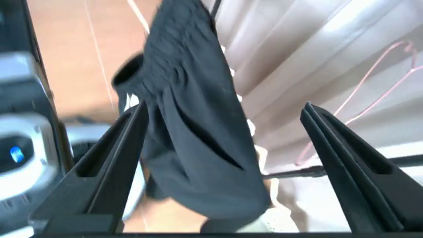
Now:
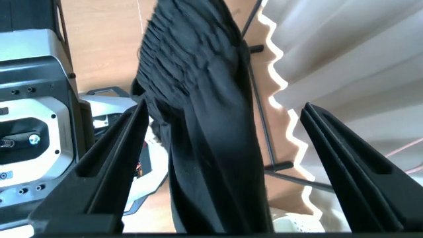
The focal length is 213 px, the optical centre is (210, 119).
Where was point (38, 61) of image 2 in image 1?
[18, 79]
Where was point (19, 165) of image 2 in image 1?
[6, 178]
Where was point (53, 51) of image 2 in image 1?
[33, 71]
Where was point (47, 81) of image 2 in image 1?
[28, 98]
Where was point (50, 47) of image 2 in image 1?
[29, 67]
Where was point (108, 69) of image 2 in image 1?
[65, 99]
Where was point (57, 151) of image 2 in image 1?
[43, 161]
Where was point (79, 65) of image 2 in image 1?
hidden
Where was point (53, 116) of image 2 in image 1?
[36, 129]
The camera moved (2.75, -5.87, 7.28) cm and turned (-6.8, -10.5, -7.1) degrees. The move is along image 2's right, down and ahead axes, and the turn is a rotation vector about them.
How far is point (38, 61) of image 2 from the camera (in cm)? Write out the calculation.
Same point in image 1: (18, 79)
Lens distortion: too large to triangulate
Depth by eye ≈ 35.6 cm
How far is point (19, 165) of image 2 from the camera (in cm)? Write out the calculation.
Same point in image 1: (6, 178)
Lens distortion: too large to triangulate
Depth by eye ≈ 33.0 cm
